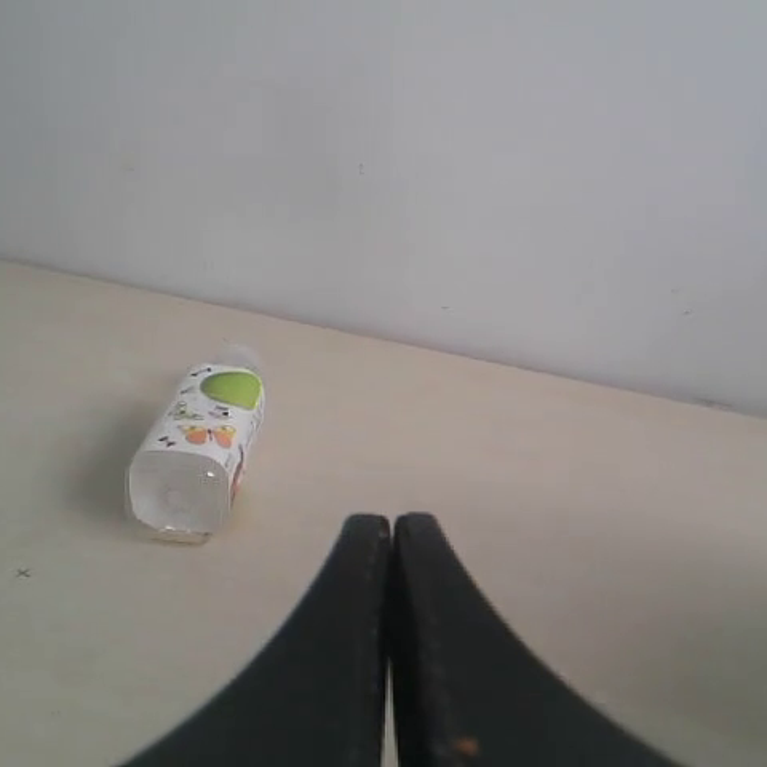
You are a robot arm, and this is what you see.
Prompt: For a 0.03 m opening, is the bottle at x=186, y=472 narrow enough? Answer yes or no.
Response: no

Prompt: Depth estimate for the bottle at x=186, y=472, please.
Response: about 18.8 in

